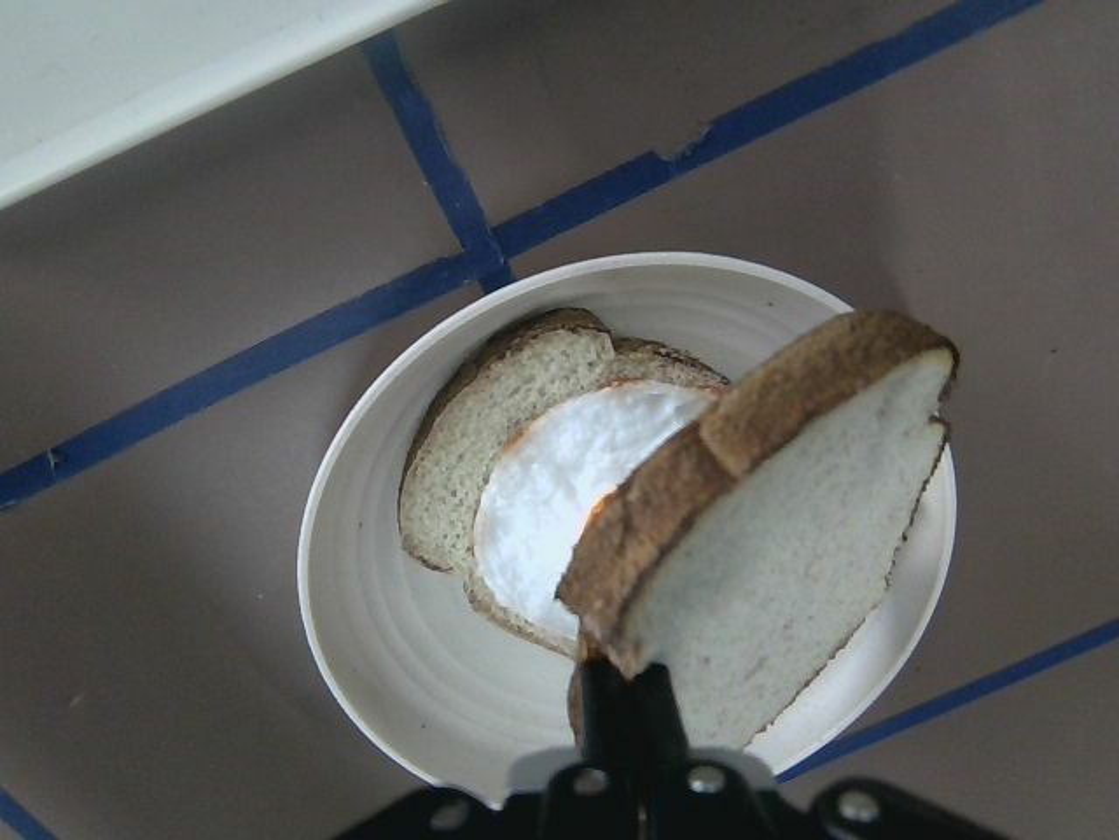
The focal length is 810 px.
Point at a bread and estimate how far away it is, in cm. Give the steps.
Location: (736, 560)
Edges: (628, 675), (946, 340)
Apparent size = sqrt((946 - 628)^2 + (675 - 340)^2) = 462 px
True size ≈ 9.3 cm
Depth = focal length * true size / apparent size = 810 * 9.3 / 462 = 16.3 cm
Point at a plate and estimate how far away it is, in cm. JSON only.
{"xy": [448, 692], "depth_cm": 27.3}
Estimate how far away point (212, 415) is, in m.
0.23
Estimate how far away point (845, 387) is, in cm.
14.9
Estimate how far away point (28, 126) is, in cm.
19.7
